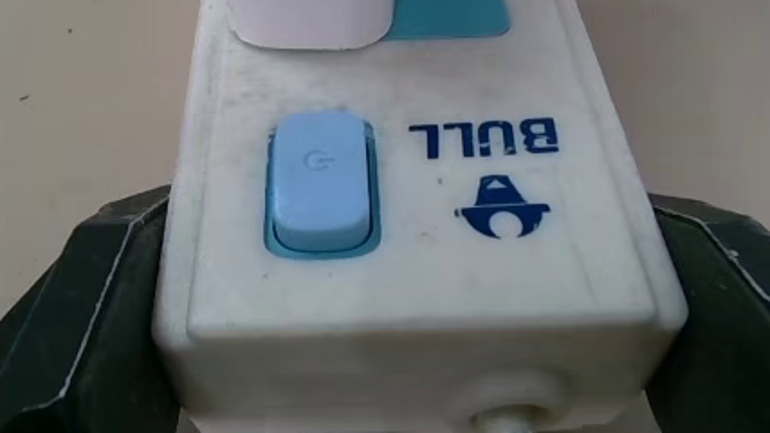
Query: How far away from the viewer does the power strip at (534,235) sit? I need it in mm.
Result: approximately 76 mm
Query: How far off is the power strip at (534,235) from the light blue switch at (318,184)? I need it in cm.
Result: approximately 2.4 cm
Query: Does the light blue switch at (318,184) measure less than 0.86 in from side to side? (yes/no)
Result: yes
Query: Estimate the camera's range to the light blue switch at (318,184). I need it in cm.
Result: approximately 7.7 cm
